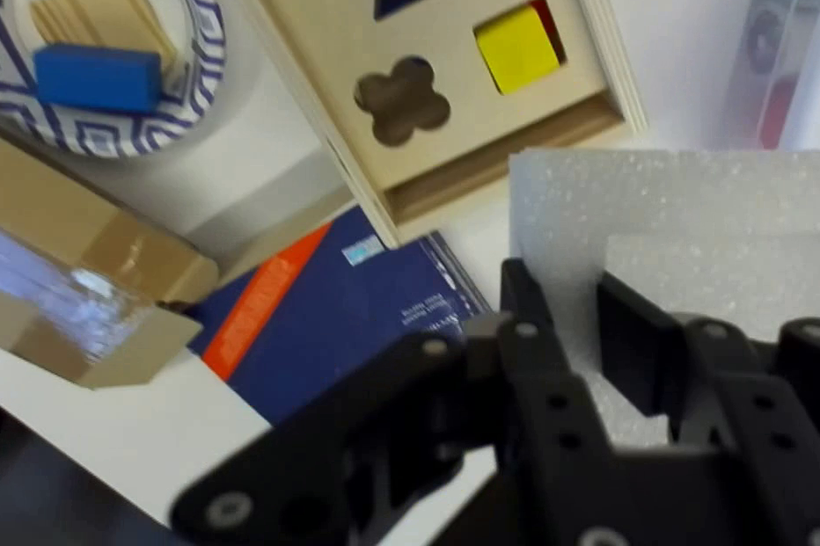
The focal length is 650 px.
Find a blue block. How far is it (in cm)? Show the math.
Location: (102, 78)
Opposite edges: (93, 108), (99, 47)
Apparent size = √((99 - 93)² + (108 - 47)²) = 61 px
Actual size ≈ 3.4 cm
Distance = focal length × actual size / apparent size = 650 × 3.4 / 61 = 36.2 cm
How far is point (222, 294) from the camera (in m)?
0.42
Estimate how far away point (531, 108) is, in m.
0.30
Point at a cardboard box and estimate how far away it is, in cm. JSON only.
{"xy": [4, 250], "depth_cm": 36.8}
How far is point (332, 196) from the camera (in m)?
0.43
